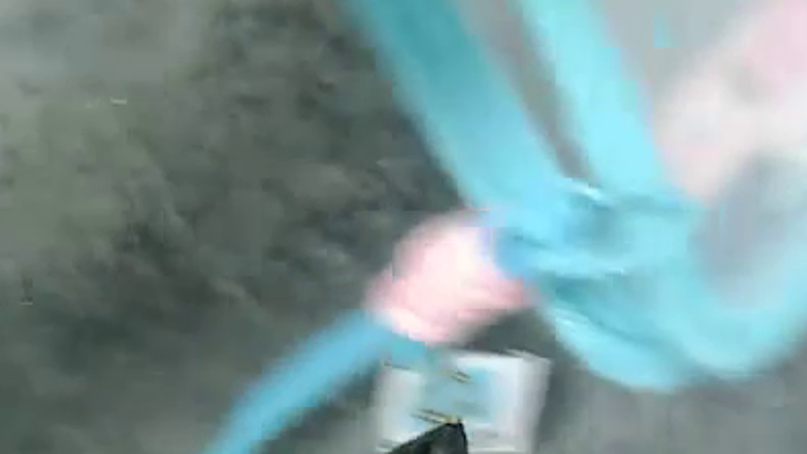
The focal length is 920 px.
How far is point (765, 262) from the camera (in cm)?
18.8
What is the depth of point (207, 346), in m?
0.197
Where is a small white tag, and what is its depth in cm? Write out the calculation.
Pixel: (464, 401)
Edges: (374, 401), (542, 405)
Apparent span = sqrt((542 - 374)**2 + (405 - 401)**2) = 168 px
True span ~ 3.8 cm
Depth = focal length * true span / apparent span = 920 * 3.8 / 168 = 20.8 cm
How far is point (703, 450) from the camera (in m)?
0.219
